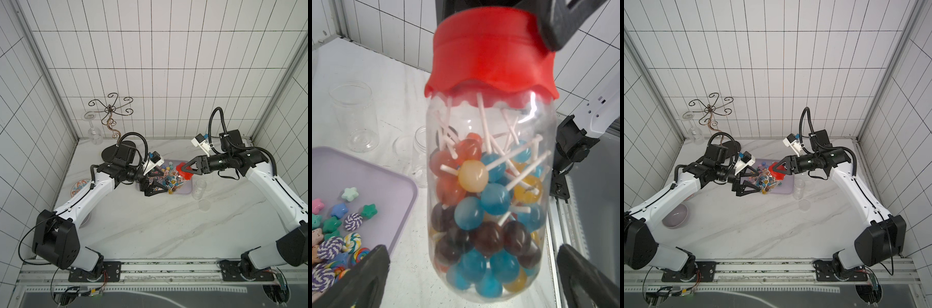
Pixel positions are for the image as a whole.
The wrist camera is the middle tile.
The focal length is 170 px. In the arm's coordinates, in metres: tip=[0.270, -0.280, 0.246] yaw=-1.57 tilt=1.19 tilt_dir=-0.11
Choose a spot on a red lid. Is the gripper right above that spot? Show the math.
Red lid: pixel (489, 51)
Where the gripper would land: (429, 290)
Offset right in the image ≈ -0.015 m (as if seen from straight overhead; perspective puts the point's pixel right of the landing spot)
Offset up in the image ≈ 0.047 m
Image right, in the arm's axes = (cos(yaw), sin(yaw)) = (cos(-1.57), sin(-1.57)) = (0.001, -1.000)
Image up, in the arm's axes = (-sin(yaw), cos(yaw)) = (1.000, 0.001)
Move = offset right · image right + offset up · image up = -0.015 · (0.001, -1.000) + 0.047 · (1.000, 0.001) = (0.047, 0.015) m
New position = tip + move = (0.270, -0.280) + (0.047, 0.015) = (0.317, -0.265) m
Distance to move = √(0.047² + 0.015²) = 0.049 m
Lined up (within 0.02 m)? 0.049 ≥ 0.02, so no
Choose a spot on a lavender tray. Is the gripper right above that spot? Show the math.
Lavender tray: pixel (374, 170)
Where the gripper would land: (429, 290)
Offset right in the image ≈ -0.134 m
Offset up in the image ≈ 0.175 m
Image right, in the arm's axes = (cos(yaw), sin(yaw)) = (cos(-1.57), sin(-1.57)) = (0.001, -1.000)
Image up, in the arm's axes = (-sin(yaw), cos(yaw)) = (1.000, 0.001)
Move = offset right · image right + offset up · image up = -0.134 · (0.001, -1.000) + 0.175 · (1.000, 0.001) = (0.175, 0.134) m
New position = tip + move = (0.270, -0.280) + (0.175, 0.134) = (0.445, -0.146) m
Distance to move = √(0.175² + 0.134²) = 0.220 m
Lined up (within 0.02 m)? 0.220 ≥ 0.02, so no
